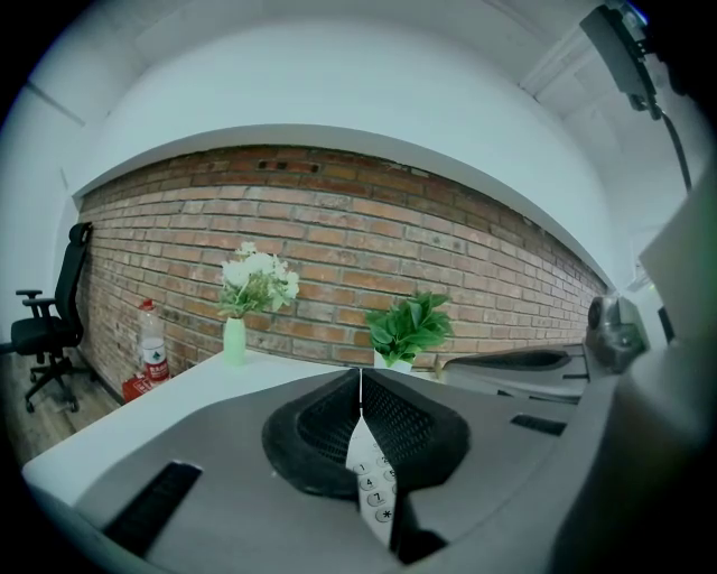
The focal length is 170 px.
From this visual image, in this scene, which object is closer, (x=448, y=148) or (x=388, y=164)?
(x=448, y=148)

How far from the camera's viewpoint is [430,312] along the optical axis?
0.41 metres

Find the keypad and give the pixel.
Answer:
(373, 489)

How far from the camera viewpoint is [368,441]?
222 mm

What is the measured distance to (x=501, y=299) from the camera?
56.3 cm

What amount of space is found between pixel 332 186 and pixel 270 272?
351mm

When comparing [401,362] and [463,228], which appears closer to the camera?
[401,362]

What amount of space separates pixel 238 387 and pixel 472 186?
3.008ft

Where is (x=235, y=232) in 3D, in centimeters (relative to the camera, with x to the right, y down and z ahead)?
(-39.8, -17.5, 46.7)

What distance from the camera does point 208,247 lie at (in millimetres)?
456

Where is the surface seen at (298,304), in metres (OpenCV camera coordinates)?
(-0.178, 0.055, 0.489)

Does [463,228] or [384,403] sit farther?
[463,228]

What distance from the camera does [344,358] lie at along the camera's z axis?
0.50m

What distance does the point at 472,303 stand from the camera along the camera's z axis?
0.55 metres

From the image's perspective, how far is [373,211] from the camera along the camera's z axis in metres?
0.51

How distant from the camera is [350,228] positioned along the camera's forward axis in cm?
50.6

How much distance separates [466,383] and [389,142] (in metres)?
0.57

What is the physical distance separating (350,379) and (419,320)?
338 millimetres
